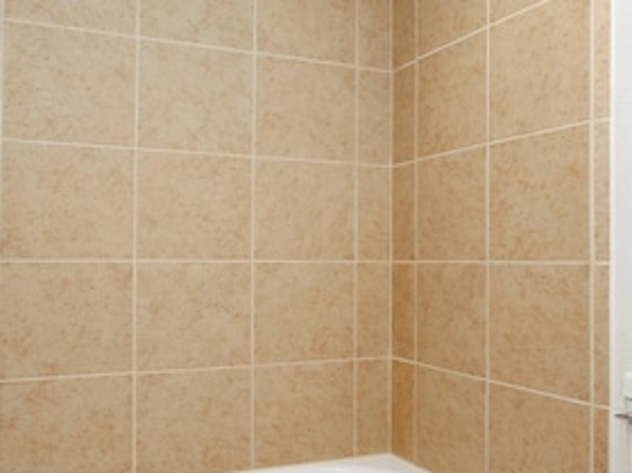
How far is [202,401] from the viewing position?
1.88 metres

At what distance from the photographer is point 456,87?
185 centimetres

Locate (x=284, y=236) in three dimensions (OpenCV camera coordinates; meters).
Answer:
(-0.09, 0.00, 1.99)

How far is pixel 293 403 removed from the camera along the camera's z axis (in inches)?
78.3

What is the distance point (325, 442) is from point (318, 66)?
1089mm

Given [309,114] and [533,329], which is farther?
[309,114]

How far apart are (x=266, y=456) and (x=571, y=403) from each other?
88 centimetres

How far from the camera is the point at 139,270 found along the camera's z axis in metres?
1.82

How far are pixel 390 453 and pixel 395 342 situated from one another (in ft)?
1.09

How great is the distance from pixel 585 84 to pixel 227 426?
4.06 feet

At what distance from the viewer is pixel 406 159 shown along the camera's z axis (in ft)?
6.77

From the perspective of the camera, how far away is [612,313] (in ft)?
4.56

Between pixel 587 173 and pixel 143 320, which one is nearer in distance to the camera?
pixel 587 173

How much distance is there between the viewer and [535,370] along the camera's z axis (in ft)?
5.07

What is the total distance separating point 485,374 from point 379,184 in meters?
0.68

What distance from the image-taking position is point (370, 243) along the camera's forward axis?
6.89ft

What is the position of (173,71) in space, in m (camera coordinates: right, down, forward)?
(-0.37, -0.43, 1.87)

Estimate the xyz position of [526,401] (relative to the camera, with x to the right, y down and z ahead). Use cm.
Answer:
(48, 37, 157)

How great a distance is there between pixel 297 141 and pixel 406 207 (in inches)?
14.5

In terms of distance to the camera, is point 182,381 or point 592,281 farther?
point 182,381

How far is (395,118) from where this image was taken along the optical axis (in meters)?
2.13
